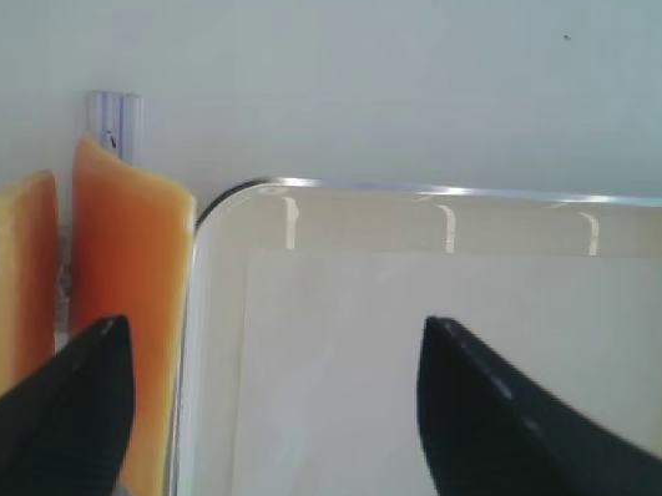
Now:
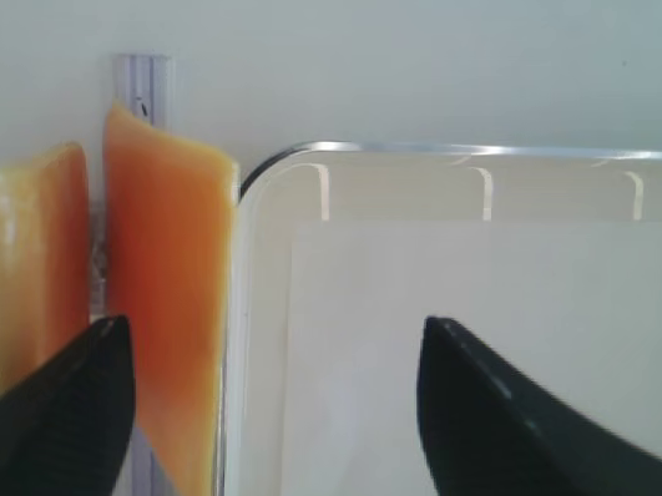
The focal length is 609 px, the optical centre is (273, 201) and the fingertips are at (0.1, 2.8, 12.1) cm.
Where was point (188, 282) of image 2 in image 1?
[147, 301]
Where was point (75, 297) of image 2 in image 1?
[42, 314]
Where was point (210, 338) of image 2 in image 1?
[166, 352]
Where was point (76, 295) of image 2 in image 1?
[43, 313]
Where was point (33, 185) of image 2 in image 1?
[10, 210]
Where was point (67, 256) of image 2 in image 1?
[37, 276]
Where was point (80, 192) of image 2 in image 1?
[51, 217]
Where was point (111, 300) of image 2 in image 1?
[75, 318]
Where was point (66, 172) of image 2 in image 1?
[39, 199]
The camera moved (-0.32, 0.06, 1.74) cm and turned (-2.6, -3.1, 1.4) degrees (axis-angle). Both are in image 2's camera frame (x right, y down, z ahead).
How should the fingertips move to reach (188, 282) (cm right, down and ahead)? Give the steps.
In image 1: (147, 301)
Lens distortion: small
Corrected for the turn = (147, 301) rotated by (2.6, 3.1, -1.4) degrees = (184, 275)
Parallax in y = 275 - 282 = -7 px, too small to triangulate
Depth by eye ~ 13.8 cm
Right of the camera = (x - centre x) * depth / focal length = (188 - 273) * 13.8 / 609 = -1.9 cm
Down from the camera = (y - centre y) * depth / focal length = (282 - 201) * 13.8 / 609 = 1.8 cm
From the fingertips = (right, down, depth) - fingertips = (-1.9, 1.8, 13.8) - (0.1, 2.8, 12.1) = (-2.0, -1.0, 1.7) cm
Between the fingers? no
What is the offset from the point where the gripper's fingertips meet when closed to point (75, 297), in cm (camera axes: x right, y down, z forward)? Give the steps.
In image 1: (42, 314)
Lens distortion: small
Corrected for the turn = (42, 314) rotated by (2.6, 3.1, -1.4) degrees = (83, 289)
Parallax in x = 83 - 75 = 8 px, too small to triangulate
Depth by eye ~ 16.5 cm
Right of the camera = (x - centre x) * depth / focal length = (75 - 273) * 16.5 / 609 = -5.4 cm
Down from the camera = (y - centre y) * depth / focal length = (297 - 201) * 16.5 / 609 = 2.6 cm
From the fingertips = (right, down, depth) - fingertips = (-5.4, 2.6, 16.5) - (0.1, 2.8, 12.1) = (-5.5, -0.2, 4.4) cm
Between the fingers? no
